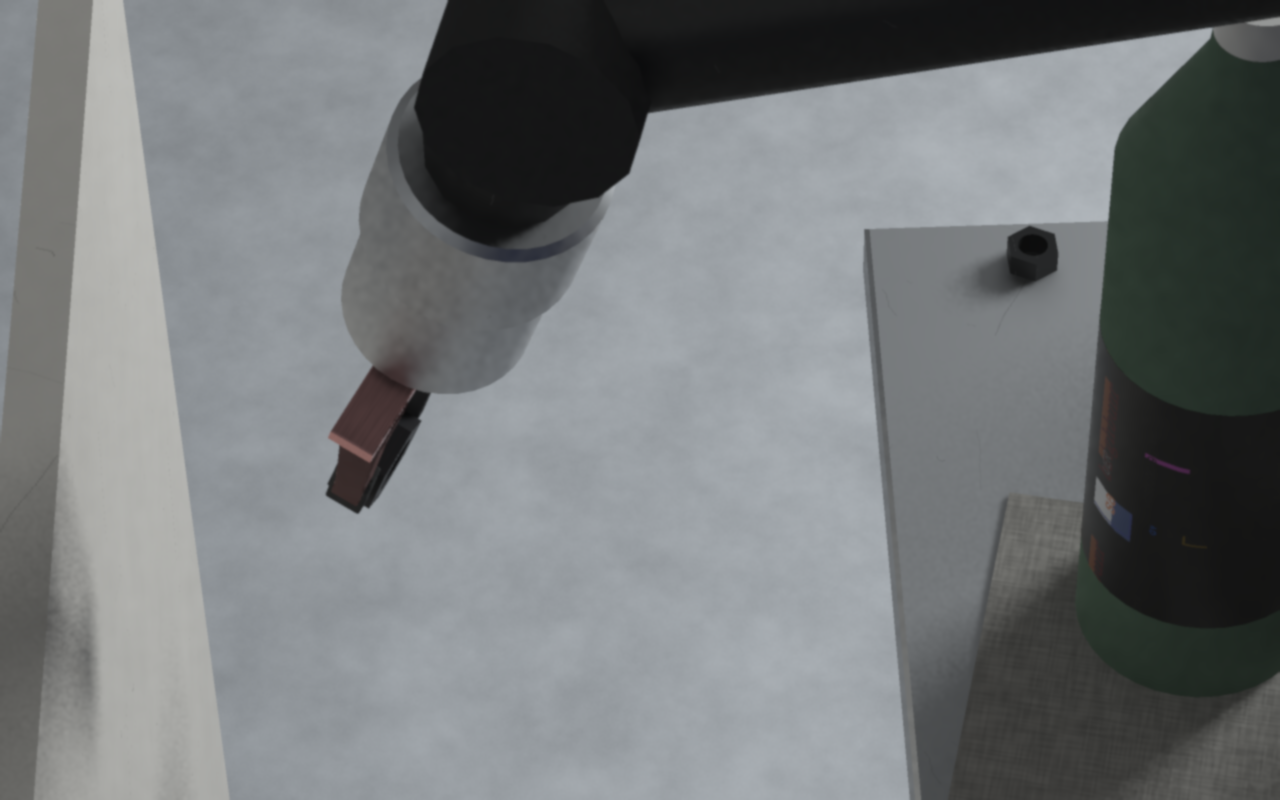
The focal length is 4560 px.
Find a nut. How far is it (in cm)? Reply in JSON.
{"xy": [1032, 244], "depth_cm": 184.3}
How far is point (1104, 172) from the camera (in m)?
3.147
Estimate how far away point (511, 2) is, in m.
1.310
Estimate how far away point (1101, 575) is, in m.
1.670
